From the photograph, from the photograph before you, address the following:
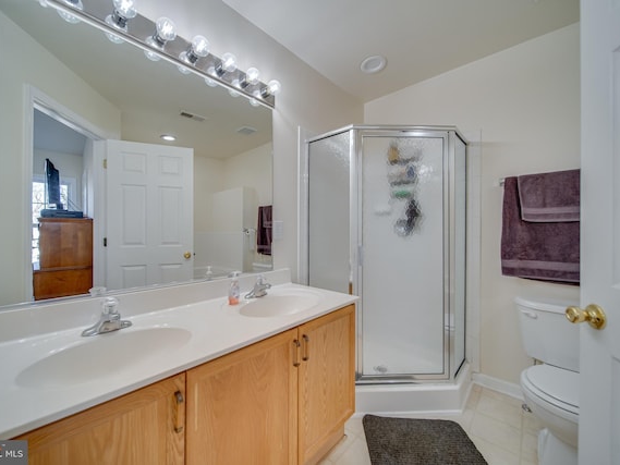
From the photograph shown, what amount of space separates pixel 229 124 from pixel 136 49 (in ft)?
1.71

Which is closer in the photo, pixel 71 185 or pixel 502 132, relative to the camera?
pixel 71 185

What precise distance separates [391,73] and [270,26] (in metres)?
1.05

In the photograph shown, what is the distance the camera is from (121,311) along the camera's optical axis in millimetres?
985

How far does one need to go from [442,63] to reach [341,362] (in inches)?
89.8

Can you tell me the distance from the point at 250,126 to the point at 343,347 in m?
1.43

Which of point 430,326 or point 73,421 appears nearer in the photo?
point 73,421

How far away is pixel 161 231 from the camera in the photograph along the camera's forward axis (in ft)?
3.93

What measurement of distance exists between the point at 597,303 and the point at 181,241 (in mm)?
1545

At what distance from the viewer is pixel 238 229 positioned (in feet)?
5.00

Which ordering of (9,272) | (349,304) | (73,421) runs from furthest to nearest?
1. (349,304)
2. (9,272)
3. (73,421)

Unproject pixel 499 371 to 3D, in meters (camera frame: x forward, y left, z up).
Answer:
(1.88, -1.39, -1.03)

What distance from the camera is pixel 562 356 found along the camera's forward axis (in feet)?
4.86

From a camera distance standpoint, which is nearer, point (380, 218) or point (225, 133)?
point (225, 133)

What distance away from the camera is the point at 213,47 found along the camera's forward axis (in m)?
1.37

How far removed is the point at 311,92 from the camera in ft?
6.48

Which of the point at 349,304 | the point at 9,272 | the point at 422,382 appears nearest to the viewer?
the point at 9,272

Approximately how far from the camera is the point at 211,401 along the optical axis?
0.75 metres

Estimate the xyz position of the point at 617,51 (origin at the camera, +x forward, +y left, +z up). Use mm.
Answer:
(660, -775, 458)

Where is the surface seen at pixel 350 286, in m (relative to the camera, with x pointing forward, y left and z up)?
(1.78, -0.28, -0.39)

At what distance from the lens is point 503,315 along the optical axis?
1868mm

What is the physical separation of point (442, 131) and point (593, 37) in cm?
113

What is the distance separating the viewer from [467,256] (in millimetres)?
2003
